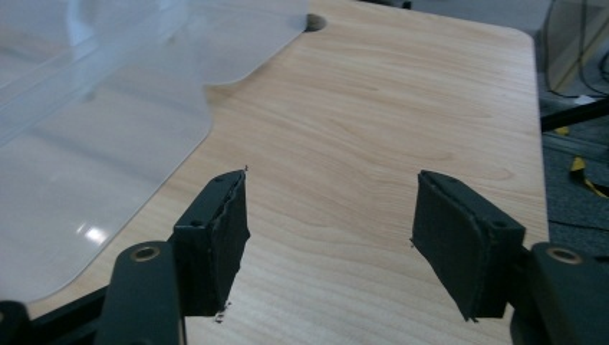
Q: Give the 3D distance separating the point at (572, 161) and the point at (217, 97). In inches, please. Leave out the unit.
A: 50.3
Q: Find the depth of the point at (582, 186). In inches, please. Leave out the unit.
A: 39.5
Q: distance from camera to the point at (572, 161), in inches? Leave out the unit.
A: 42.2
Q: Give me the range from the camera to the point at (214, 304). In inches, please. Leave out the unit.
A: 2.9
Q: Range to the point at (233, 135), in inches? Leave out the unit.
A: 9.9
Q: what depth is the point at (217, 97) at
In inches, please. Leave out the unit.
A: 11.2
Q: Between the point at (381, 15) and the point at (513, 191), which is further from where the shot was taken?
A: point at (381, 15)
Q: What's the straight distance from the point at (214, 304) over to the point at (233, 135), in inches? Leave out the unit.
A: 7.5
